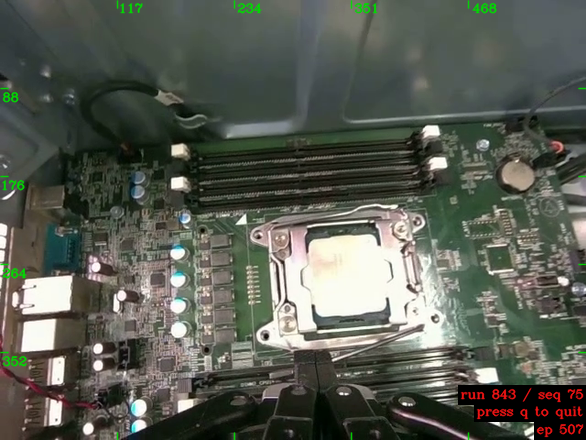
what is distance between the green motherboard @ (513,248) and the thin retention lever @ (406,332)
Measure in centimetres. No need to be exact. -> ~8 centimetres.
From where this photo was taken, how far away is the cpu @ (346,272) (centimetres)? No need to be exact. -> ~20 centimetres.
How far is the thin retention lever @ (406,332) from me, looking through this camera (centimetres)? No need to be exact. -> ~20 centimetres.
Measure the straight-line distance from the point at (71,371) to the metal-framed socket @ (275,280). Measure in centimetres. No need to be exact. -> ~11 centimetres.
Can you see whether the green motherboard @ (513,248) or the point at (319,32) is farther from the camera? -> The green motherboard @ (513,248).
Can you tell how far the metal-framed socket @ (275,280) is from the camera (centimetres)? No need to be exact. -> ~20 centimetres.
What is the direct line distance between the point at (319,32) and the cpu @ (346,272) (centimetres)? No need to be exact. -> ~12 centimetres.
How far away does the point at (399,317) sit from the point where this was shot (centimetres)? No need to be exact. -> ~19 centimetres.
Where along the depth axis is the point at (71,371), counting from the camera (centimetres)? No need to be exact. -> ~18 centimetres.
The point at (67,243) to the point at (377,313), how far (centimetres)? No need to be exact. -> ~17 centimetres.
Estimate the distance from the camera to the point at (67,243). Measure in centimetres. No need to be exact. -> ~20 centimetres.
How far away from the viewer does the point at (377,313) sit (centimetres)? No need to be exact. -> ~19 centimetres.
